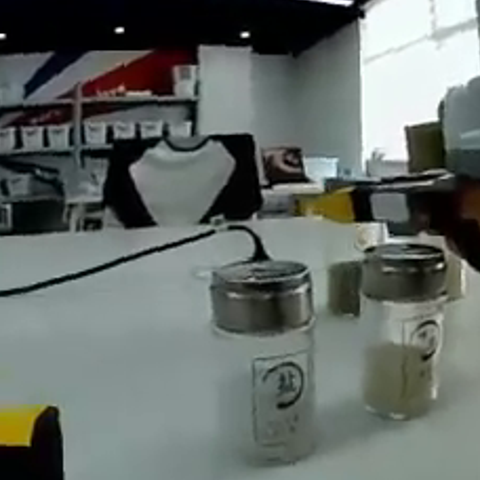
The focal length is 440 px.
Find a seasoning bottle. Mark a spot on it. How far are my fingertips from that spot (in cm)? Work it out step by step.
Where the fingertips would meet: pixel (299, 388), depth ≈ 12.4 cm
Seasoning bottle: pixel (262, 297), depth ≈ 17.9 cm
Ahead = object depth − fingertip depth = 17.9 − 12.4 = 5.5 cm
Right of the fingertips ≈ -1.6 cm
Down from the fingertips ≈ -1.8 cm
Straight-line distance = √(ahead² + right² + down²) = √(5.5² + (-1.6)² + (-1.8)²) = 6.0 cm
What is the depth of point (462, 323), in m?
0.316
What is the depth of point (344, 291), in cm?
38.8
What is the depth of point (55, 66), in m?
4.290
